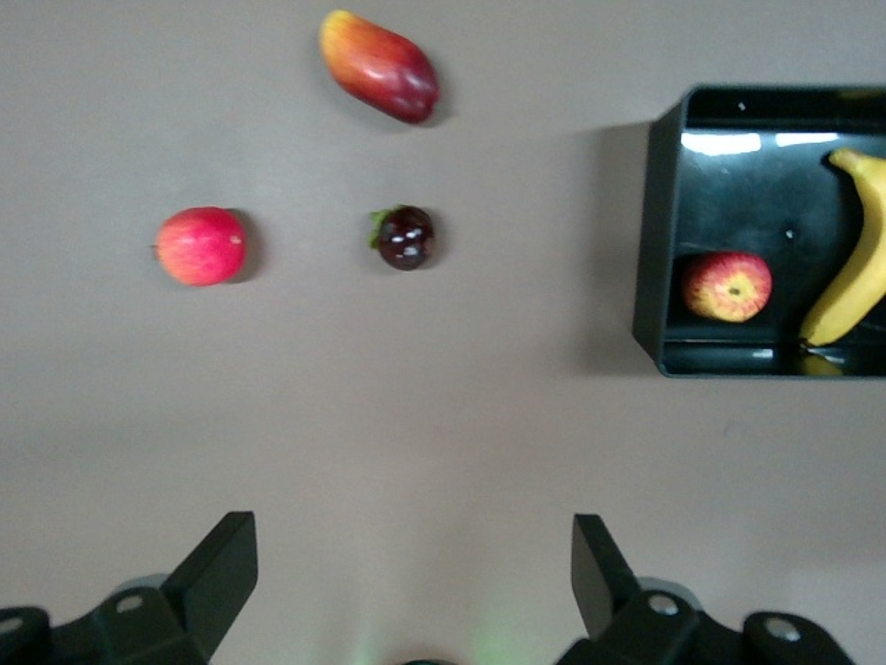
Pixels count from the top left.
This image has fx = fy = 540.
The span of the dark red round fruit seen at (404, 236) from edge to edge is 6 centimetres.
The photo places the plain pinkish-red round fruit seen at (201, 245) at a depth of 49 centimetres.
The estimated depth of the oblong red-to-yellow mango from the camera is 46 centimetres.
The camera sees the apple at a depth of 49 centimetres.
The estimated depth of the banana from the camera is 52 centimetres.
